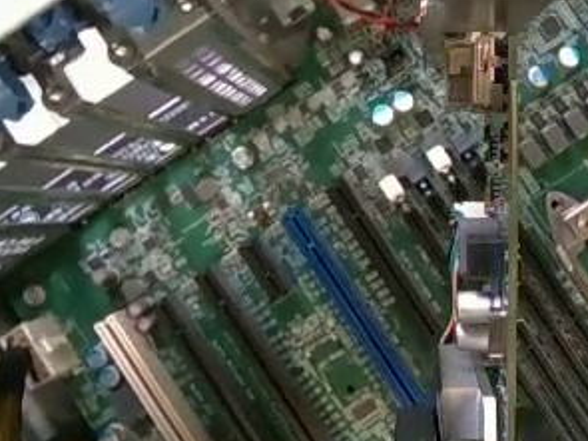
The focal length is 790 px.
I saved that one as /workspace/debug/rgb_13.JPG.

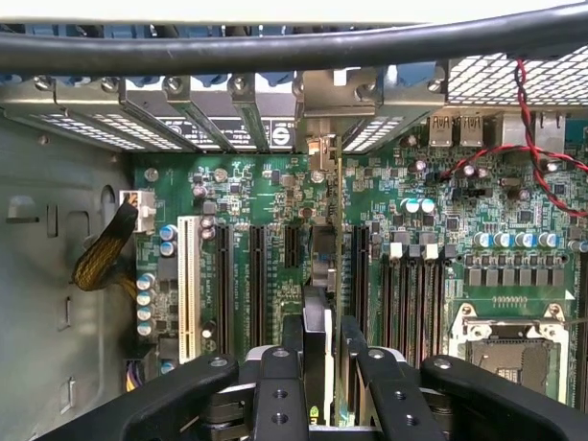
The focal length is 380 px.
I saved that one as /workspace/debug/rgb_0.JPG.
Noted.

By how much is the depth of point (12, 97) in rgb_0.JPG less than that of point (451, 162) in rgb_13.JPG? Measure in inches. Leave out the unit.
6.9
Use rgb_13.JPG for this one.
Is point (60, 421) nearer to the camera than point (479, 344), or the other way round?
point (479, 344)
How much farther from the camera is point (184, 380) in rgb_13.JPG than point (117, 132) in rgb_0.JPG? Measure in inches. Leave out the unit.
6.2
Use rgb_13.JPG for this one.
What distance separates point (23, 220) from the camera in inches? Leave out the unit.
11.0
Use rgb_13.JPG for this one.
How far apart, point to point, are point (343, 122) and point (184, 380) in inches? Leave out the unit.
4.7
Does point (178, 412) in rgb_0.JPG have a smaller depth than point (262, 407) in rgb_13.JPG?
yes
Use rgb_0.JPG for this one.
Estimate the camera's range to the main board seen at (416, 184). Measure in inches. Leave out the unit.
9.1
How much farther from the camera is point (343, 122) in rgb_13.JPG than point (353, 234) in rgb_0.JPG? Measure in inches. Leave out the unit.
3.2
